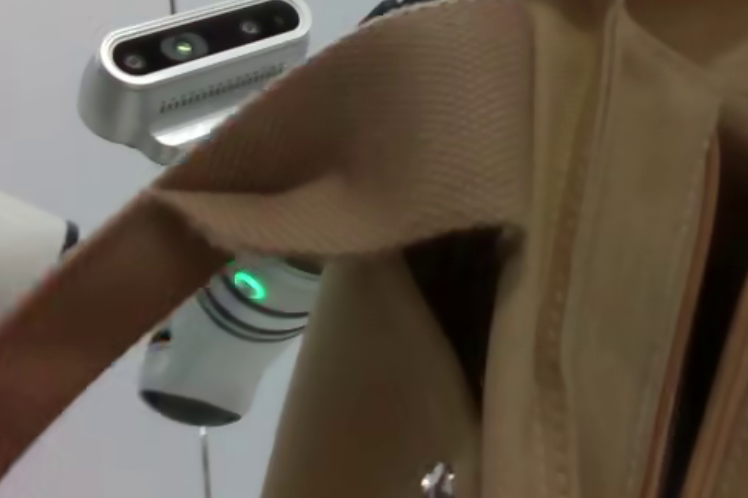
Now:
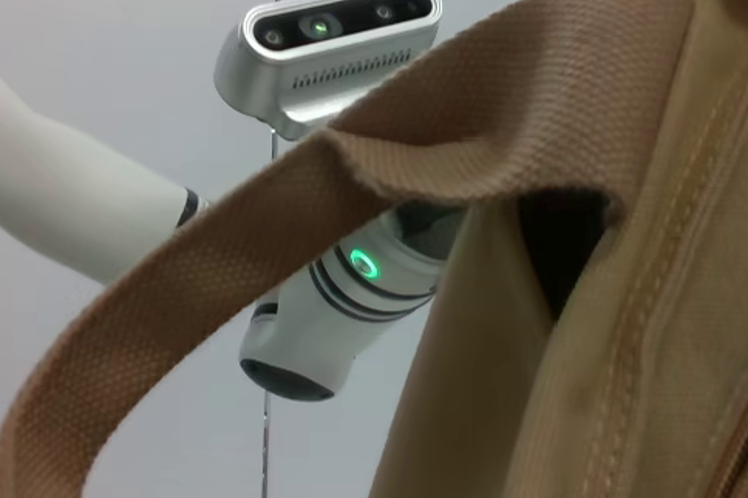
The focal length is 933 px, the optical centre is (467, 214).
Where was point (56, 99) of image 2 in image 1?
out of view
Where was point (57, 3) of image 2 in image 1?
out of view
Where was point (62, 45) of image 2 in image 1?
out of view
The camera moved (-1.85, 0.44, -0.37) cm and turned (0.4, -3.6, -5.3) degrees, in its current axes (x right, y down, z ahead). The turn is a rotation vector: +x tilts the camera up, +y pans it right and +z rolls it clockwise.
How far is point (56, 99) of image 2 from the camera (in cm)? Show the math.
Same point in image 1: out of view, so can't triangulate
Depth by eye ≈ 80.7 cm
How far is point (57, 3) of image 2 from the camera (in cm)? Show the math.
Same point in image 1: out of view, so can't triangulate
Depth by eye ≈ 80.9 cm
